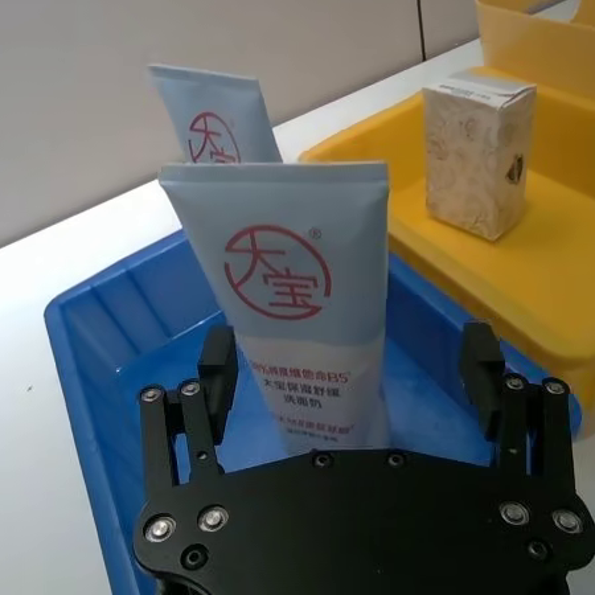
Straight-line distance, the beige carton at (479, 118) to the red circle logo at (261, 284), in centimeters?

19.9 cm

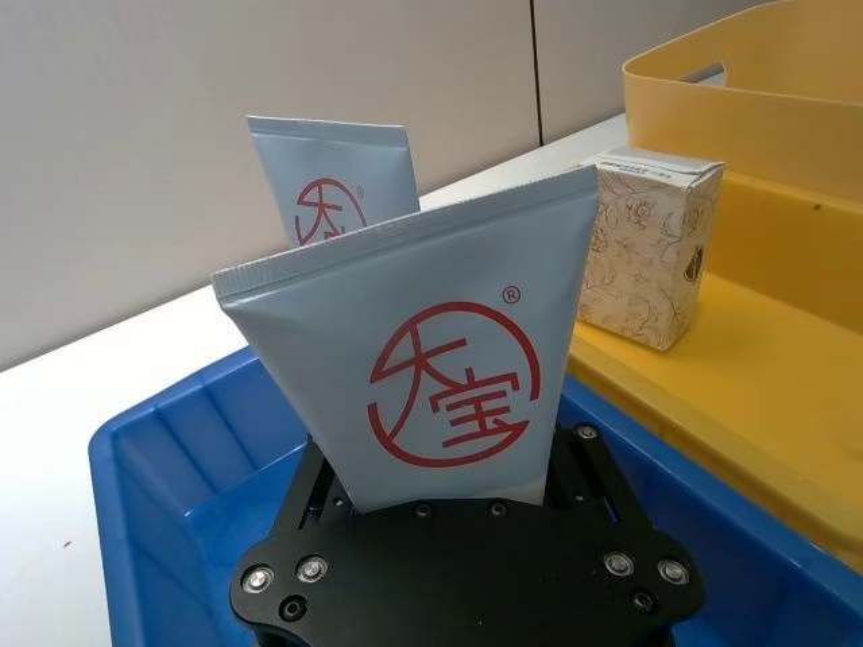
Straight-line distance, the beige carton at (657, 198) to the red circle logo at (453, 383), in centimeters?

18.9 cm

